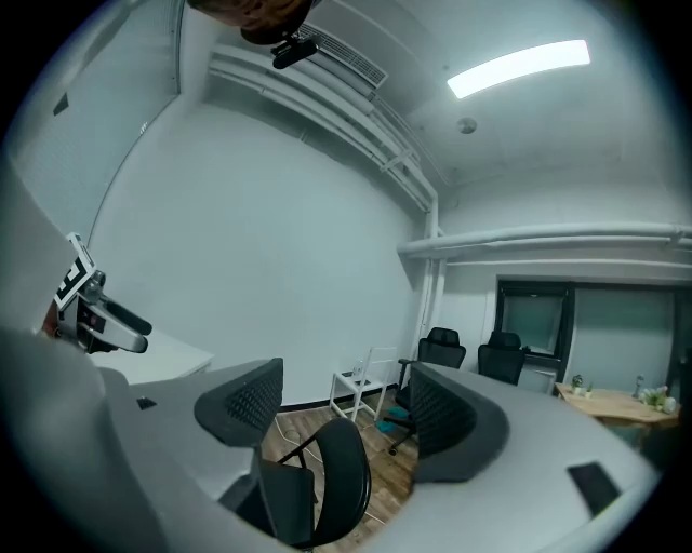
[request] How much farther from the viewer is pixel (320, 375) than pixel (268, 313)?
[reply] 28 cm
[request] Distance, pixel (268, 313) to pixel (303, 221)?
[reply] 87 cm
[request] What's farther from the viewpoint: pixel (349, 201) or pixel (303, 221)?
[reply] pixel (349, 201)
